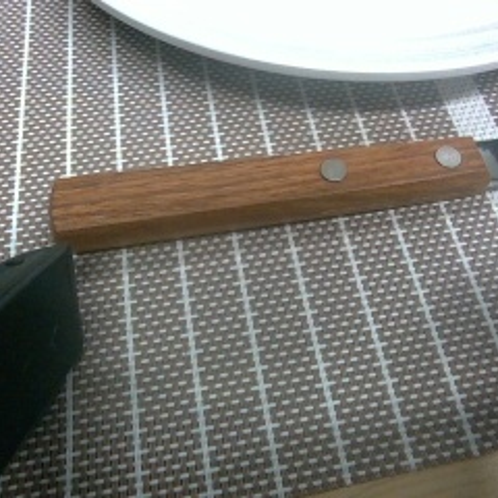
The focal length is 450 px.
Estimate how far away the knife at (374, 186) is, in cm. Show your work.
Actual size ≈ 1.5 cm
Edge pixels: (370, 147), (378, 211)
Size in the image = √((378 − 370)² + (211 − 147)²) = 64 px
Distance from the camera = focal length × actual size / size in the image = 450 × 1.5 / 64 = 10.5 cm
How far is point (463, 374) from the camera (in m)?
0.093
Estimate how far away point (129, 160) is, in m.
0.115
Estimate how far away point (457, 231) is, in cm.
10.7
